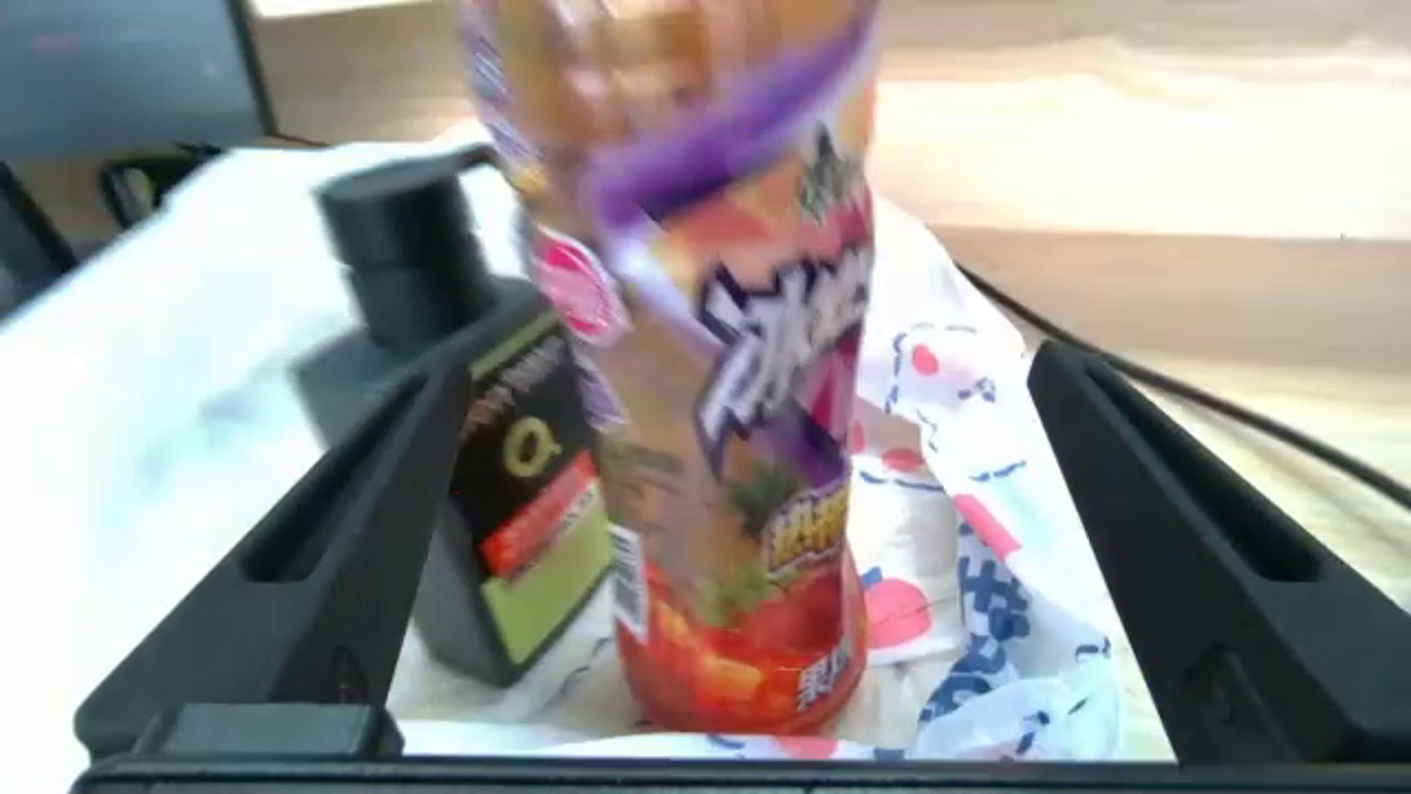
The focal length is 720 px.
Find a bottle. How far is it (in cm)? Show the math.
Location: (516, 561)
Edge pixels: (342, 179), (564, 627)
Size in pixels = √((564 − 342)² + (627 − 179)²) = 500 px
Actual size ≈ 13.5 cm
Depth = focal length × actual size ÷ size in pixels = 720 × 13.5 ÷ 500 = 19.4 cm
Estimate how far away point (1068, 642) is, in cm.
16.3
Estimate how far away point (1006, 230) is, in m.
0.428
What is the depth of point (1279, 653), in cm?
6.8
